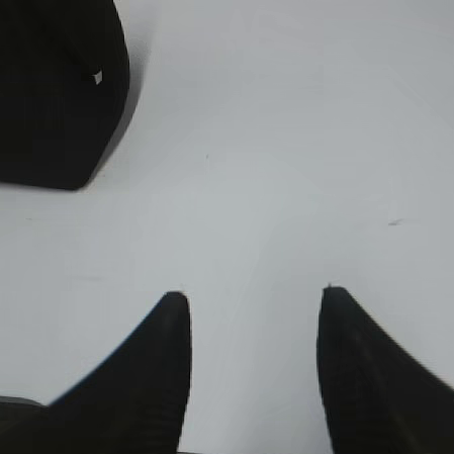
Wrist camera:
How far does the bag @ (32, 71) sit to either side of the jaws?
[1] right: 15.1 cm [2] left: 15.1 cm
[2] left: 15.1 cm
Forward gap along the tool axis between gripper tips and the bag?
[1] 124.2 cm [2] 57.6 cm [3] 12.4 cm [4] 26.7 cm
[4] 26.7 cm
